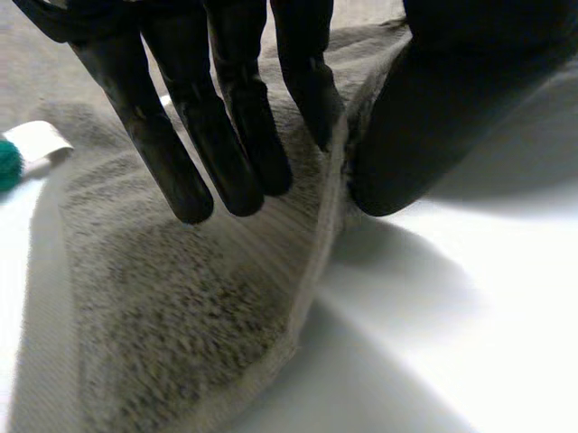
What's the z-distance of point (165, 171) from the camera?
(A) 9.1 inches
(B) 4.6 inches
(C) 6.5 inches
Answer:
(B) 4.6 inches
